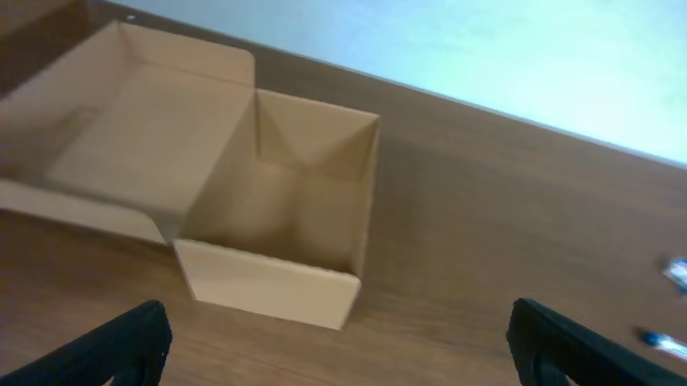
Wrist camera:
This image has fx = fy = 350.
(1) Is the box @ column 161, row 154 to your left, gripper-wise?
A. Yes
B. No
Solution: A
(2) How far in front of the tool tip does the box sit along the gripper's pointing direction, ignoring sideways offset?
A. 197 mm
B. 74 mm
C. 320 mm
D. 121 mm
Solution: A
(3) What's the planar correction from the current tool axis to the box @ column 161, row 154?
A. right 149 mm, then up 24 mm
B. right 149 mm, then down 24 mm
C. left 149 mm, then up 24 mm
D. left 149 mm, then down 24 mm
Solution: D
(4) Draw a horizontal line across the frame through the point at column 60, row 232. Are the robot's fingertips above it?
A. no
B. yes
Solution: A
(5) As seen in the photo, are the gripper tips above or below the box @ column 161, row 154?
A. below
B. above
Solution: A
